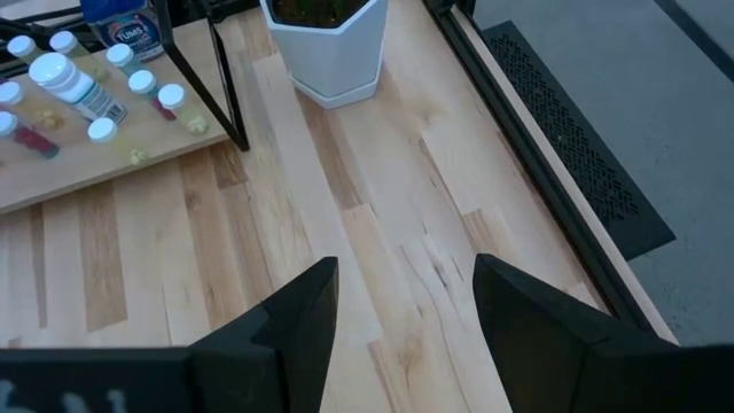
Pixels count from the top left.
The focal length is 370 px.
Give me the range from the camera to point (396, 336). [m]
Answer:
0.388 meters.
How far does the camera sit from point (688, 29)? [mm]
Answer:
1554 millimeters.
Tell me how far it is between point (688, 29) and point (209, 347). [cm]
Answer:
216.9 centimeters.
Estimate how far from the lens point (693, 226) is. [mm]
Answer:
1252 millimeters.
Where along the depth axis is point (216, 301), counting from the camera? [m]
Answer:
0.413 meters.
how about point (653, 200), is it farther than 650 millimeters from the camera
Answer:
Yes.
